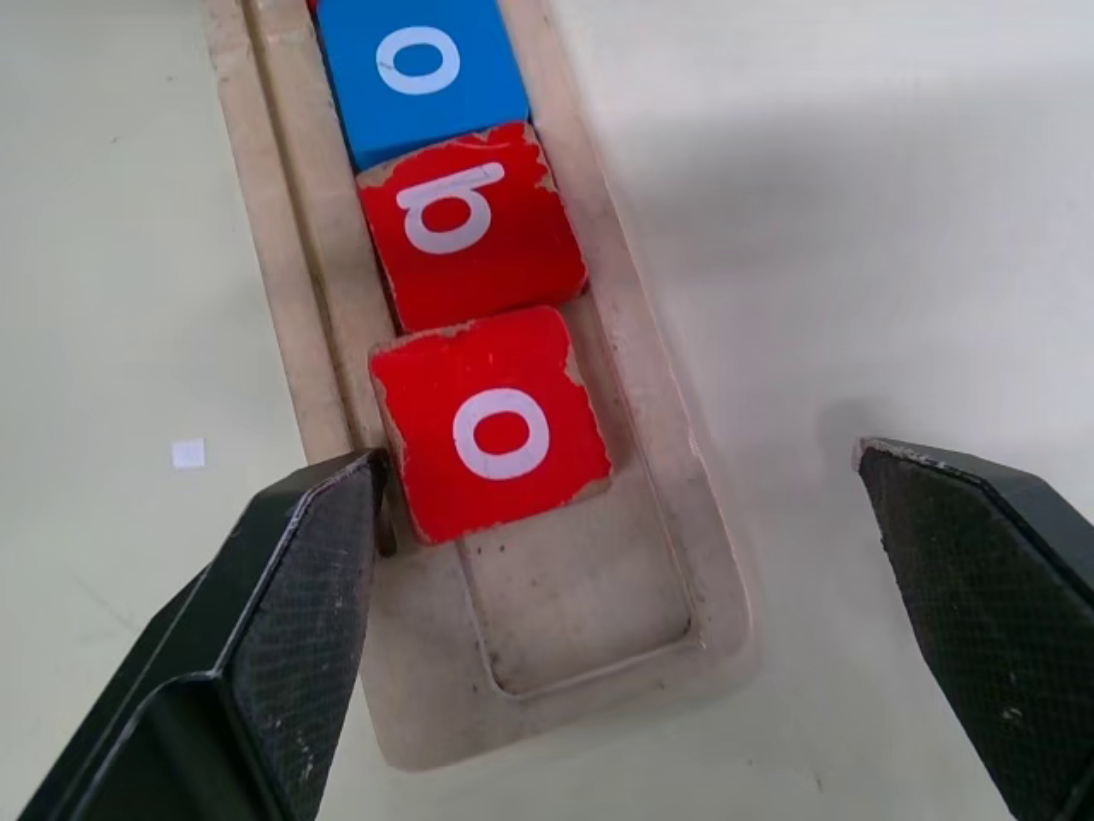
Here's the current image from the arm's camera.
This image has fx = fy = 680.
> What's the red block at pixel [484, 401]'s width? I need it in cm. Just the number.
2.9
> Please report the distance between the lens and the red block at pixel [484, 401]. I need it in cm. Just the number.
10.0
